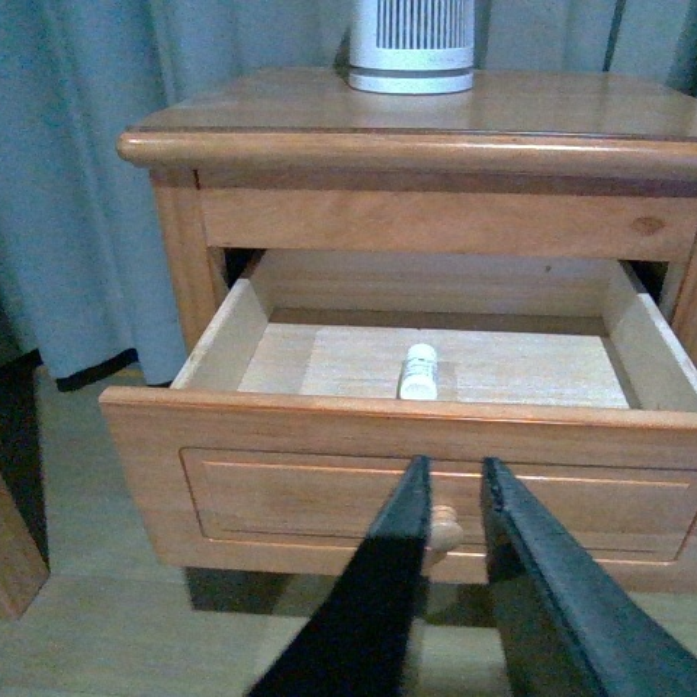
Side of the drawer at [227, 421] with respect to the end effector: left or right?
left
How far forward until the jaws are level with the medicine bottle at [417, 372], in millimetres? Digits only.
282
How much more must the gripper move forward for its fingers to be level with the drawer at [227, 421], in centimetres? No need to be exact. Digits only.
16
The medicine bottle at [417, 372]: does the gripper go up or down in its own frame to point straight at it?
down
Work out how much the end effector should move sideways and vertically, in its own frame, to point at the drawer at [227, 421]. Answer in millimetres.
left 95, down 104
